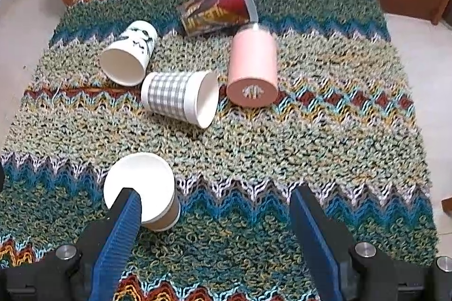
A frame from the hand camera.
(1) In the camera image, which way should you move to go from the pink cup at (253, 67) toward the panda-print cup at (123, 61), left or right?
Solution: left
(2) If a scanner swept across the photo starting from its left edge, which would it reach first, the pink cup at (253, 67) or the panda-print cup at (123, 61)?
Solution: the panda-print cup
